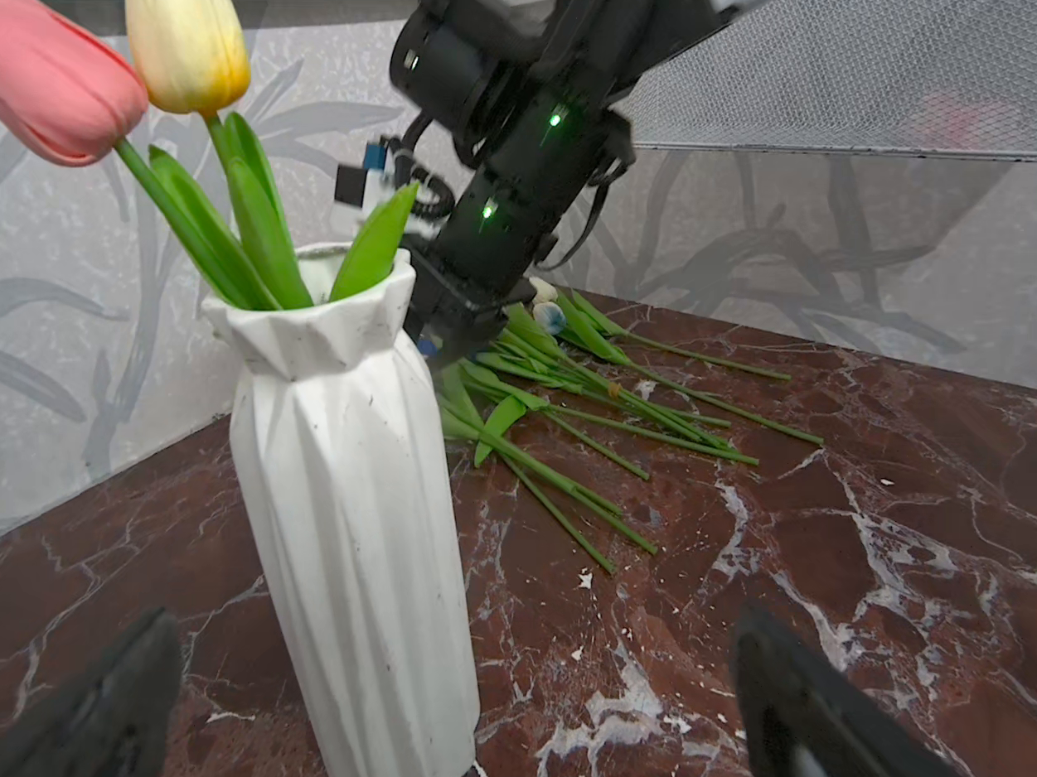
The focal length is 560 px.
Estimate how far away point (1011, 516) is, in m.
0.376
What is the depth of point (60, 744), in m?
0.067
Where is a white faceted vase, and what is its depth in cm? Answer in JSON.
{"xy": [351, 513], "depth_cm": 19.0}
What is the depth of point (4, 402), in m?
0.481
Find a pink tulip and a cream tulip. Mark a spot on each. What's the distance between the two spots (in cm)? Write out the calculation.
Pink tulip: pixel (40, 74), depth ≈ 13.9 cm
Cream tulip: pixel (185, 28), depth ≈ 15.7 cm
Gap across the image ≈ 3.4 cm
Depth gap = 15.7 − 13.9 = 1.8 cm
Straight-line distance = √(gap across the image² + depth gap²) = √(3.4² + 1.8²) = 3.8 cm
